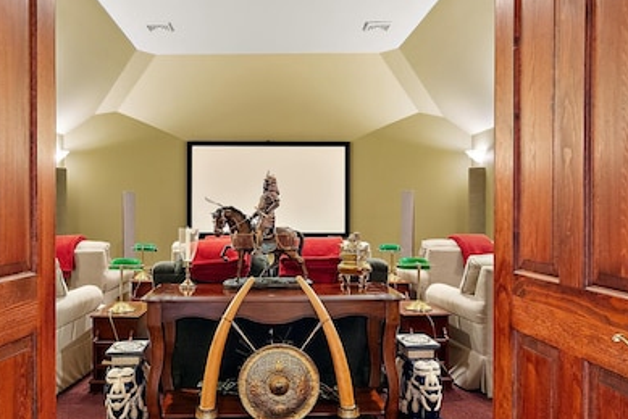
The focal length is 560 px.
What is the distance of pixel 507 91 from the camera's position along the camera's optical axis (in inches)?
71.2

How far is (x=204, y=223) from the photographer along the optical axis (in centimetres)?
758

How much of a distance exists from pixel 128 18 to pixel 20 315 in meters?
4.09

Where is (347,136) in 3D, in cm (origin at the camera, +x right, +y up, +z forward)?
(46, 103, 783)

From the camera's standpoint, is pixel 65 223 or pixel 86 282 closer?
pixel 86 282

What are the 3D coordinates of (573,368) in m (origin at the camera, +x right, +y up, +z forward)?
(0.67, -0.41, 1.49)

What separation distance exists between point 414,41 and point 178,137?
135 inches

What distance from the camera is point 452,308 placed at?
3.98 m

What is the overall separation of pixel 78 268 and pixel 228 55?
3289mm

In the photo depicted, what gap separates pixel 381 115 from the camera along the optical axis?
7.67m

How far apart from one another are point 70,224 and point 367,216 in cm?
415

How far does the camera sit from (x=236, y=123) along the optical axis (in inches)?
298

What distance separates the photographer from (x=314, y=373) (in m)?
2.64

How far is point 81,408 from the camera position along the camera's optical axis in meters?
3.35

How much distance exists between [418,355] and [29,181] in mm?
2287

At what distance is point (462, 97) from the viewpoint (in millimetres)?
6707

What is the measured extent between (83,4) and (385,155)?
14.9 ft

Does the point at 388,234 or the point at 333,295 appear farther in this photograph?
the point at 388,234

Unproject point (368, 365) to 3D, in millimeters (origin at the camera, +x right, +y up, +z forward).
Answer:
(310, -899, 3220)

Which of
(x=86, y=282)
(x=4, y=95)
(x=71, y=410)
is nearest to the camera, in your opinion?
(x=4, y=95)

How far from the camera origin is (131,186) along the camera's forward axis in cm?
758

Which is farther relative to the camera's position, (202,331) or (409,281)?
(409,281)

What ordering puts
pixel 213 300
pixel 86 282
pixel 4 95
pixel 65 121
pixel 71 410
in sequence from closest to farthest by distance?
pixel 4 95 → pixel 213 300 → pixel 71 410 → pixel 86 282 → pixel 65 121
